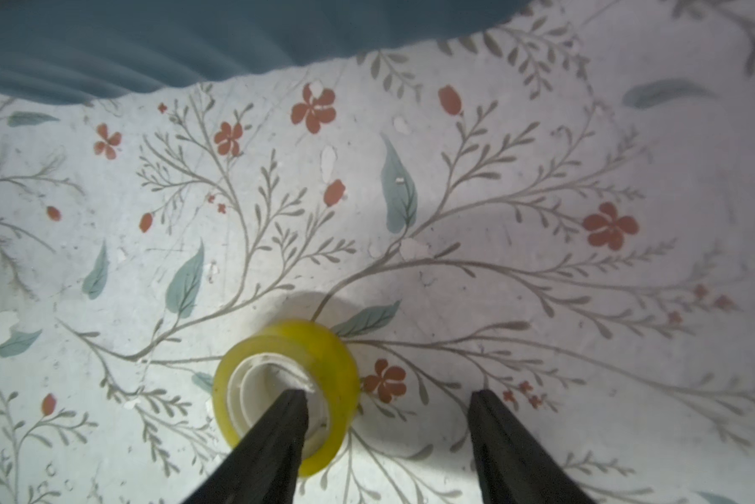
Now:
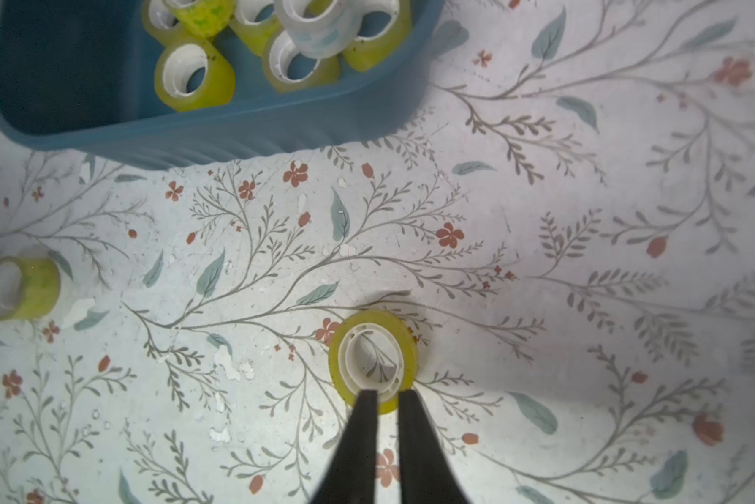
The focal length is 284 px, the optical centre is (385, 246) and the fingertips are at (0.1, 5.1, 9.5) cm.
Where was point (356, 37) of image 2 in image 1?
out of view
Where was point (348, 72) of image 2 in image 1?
out of view
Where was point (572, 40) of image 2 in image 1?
out of view
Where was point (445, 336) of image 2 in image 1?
[590, 399]
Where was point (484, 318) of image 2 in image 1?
[665, 374]
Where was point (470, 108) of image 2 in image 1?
out of view
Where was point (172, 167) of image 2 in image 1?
[97, 99]
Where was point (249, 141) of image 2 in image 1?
[228, 44]
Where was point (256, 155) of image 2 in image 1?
[240, 74]
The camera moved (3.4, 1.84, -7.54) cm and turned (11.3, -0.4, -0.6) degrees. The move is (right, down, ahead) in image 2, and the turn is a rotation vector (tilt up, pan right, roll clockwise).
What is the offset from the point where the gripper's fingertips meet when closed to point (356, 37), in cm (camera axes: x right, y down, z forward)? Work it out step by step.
Match in image 1: out of view, so can't triangulate
Estimated depth ≈ 16.8 cm
Right of the camera ≈ -1.7 cm
Down from the camera ≈ -11.5 cm
From the fingertips = (right, down, depth) - fingertips = (-1.7, -11.5, 16.8) - (0.1, 5.1, 9.5) = (-1.8, -16.6, 7.3) cm
Between the fingers? no
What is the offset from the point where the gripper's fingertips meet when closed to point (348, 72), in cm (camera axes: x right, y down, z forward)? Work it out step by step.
Match in image 1: out of view, so can't triangulate
Estimated depth ≈ 18.6 cm
Right of the camera ≈ -2.4 cm
Down from the camera ≈ -10.6 cm
From the fingertips = (right, down, depth) - fingertips = (-2.4, -10.6, 18.6) - (0.1, 5.1, 9.5) = (-2.5, -15.7, 9.1) cm
Between the fingers? no
